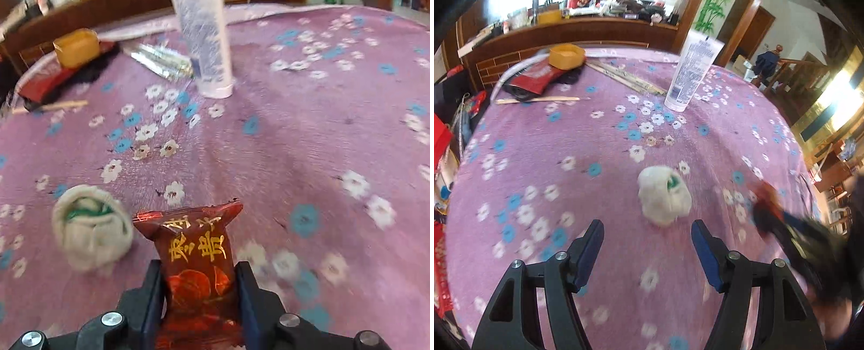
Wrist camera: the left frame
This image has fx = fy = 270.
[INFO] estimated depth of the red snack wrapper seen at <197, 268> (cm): 9.8
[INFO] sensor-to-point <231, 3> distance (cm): 62.7
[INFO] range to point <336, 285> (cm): 15.5
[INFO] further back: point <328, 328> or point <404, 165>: point <404, 165>
